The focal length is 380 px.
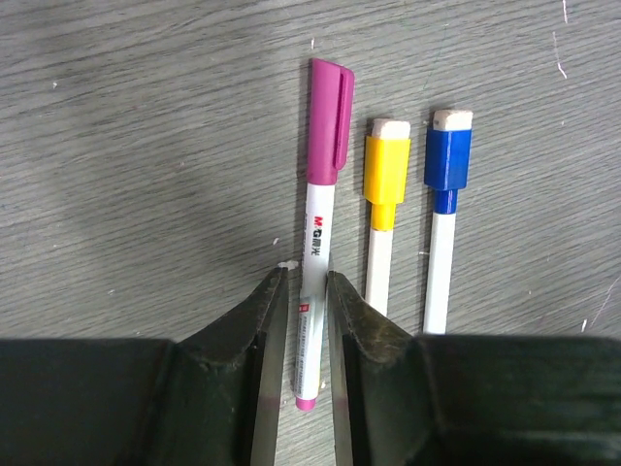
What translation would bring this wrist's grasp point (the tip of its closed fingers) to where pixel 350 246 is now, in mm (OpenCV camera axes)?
(19, -12, 6)

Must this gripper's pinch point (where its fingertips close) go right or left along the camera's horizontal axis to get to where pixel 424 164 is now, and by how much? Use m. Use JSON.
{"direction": "right", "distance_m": 0.048}

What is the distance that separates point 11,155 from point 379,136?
117 millimetres

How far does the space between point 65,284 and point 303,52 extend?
4.45 inches

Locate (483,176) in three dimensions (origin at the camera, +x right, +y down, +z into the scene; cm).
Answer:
(7.5, -2.5, 16.4)

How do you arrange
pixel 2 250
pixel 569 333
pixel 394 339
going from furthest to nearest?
pixel 569 333 > pixel 2 250 > pixel 394 339

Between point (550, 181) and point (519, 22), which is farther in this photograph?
point (550, 181)

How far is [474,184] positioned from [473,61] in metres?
0.050

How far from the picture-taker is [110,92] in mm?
115

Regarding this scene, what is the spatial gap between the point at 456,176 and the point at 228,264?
0.307 ft

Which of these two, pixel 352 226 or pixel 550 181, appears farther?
pixel 550 181

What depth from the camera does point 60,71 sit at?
11.0cm

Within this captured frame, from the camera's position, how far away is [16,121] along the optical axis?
110 mm

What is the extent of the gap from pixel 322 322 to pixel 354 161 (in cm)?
6.6

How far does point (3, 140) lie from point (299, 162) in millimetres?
91

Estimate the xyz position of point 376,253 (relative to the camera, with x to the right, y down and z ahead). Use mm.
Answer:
(26, 8, 152)

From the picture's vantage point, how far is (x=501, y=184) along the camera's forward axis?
6.63 inches

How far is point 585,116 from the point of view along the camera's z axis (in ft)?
0.558

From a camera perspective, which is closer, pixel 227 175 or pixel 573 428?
pixel 573 428

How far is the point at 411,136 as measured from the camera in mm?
148

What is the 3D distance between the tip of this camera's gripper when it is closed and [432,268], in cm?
5.6

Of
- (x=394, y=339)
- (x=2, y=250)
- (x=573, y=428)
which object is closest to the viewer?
(x=573, y=428)

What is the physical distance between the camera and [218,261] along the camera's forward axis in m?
0.142

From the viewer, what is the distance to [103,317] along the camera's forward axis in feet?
0.446

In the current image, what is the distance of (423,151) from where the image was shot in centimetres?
15.2

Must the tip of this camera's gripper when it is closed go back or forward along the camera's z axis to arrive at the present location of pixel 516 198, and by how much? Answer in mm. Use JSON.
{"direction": "forward", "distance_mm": 24}

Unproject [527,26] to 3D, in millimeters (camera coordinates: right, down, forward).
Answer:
(85, -82, 148)
